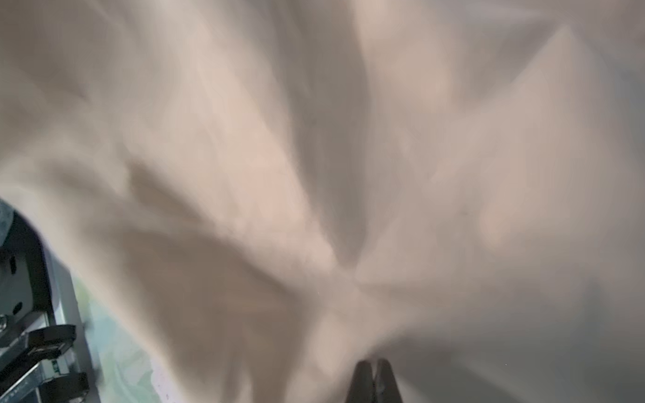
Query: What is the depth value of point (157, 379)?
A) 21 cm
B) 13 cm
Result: A)
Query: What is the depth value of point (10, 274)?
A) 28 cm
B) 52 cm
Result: A)
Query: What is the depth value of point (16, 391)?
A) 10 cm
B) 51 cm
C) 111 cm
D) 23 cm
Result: D)
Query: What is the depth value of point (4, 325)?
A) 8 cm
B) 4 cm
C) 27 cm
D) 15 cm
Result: C)
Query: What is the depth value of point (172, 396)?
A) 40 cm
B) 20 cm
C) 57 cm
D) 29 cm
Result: B)
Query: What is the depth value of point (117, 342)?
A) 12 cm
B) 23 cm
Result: B)
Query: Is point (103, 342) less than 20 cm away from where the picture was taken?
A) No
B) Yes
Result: A)
